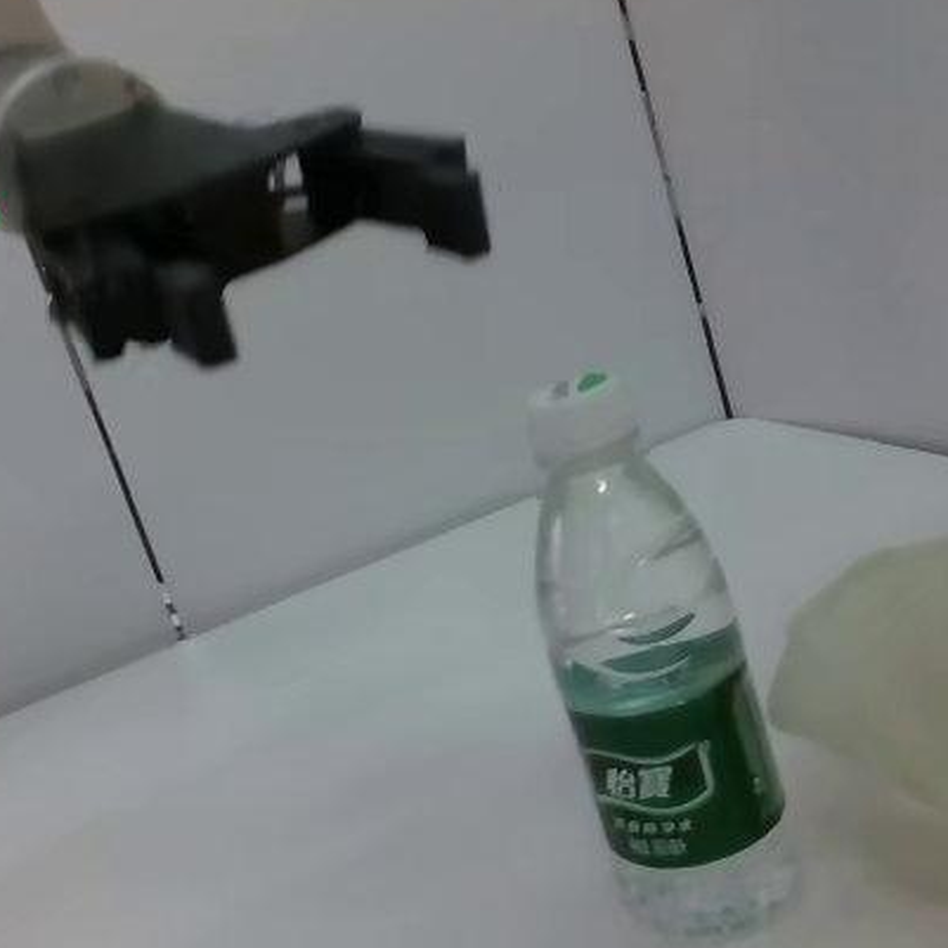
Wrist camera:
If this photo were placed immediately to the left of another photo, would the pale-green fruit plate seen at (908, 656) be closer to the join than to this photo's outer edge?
yes
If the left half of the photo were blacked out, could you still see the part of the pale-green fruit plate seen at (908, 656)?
yes
